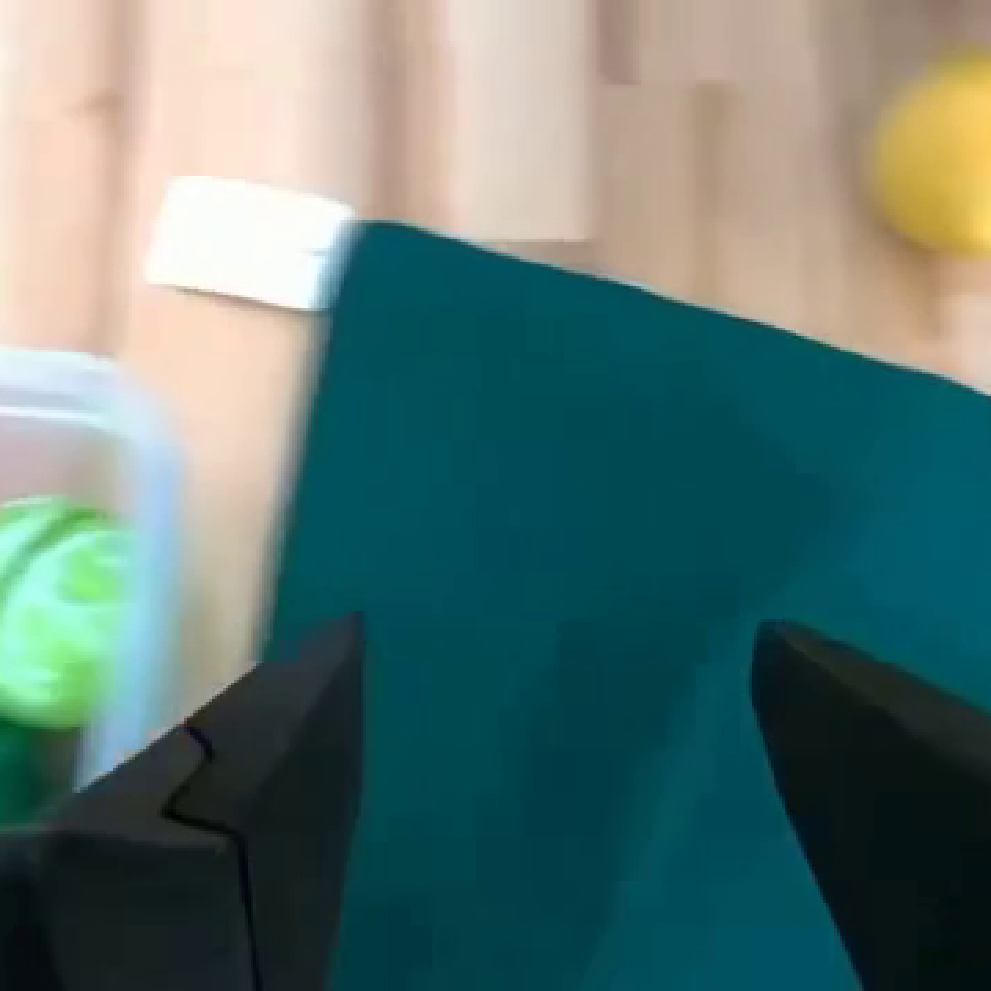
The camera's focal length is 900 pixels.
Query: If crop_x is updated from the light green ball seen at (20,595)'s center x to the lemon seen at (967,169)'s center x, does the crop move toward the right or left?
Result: right
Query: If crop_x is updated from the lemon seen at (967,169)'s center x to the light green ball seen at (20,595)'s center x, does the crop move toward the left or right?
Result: left
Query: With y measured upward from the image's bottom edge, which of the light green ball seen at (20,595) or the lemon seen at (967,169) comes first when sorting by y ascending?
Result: the light green ball
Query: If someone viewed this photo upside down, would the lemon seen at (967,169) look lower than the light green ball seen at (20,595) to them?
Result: yes
